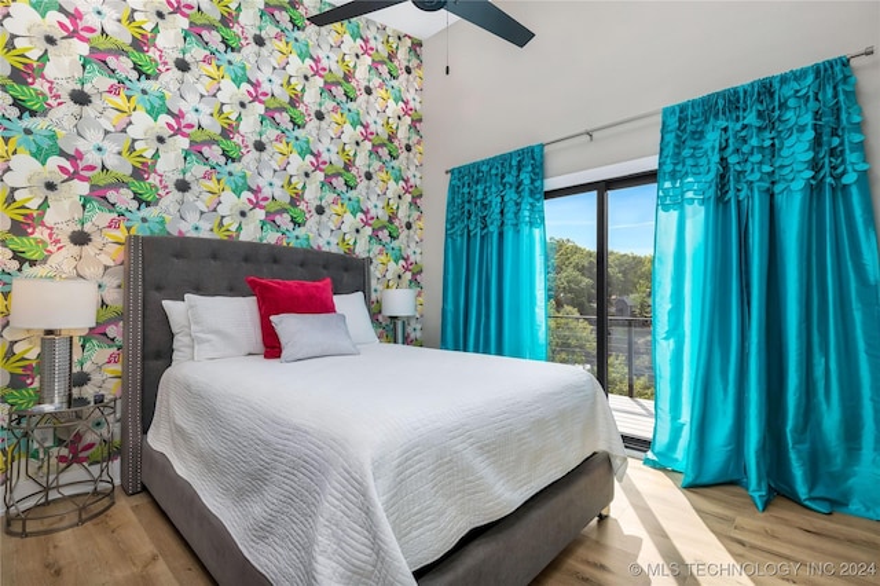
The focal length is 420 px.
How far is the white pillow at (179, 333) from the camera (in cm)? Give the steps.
Edge pixels: (172, 300), (184, 361)
True size ≈ 35.1 cm
Size in pixels = √((184 − 172)² + (361 − 300)²) = 62 px
Depth = focal length × true size / size in pixels = 420 × 35.1 / 62 = 237.8 cm
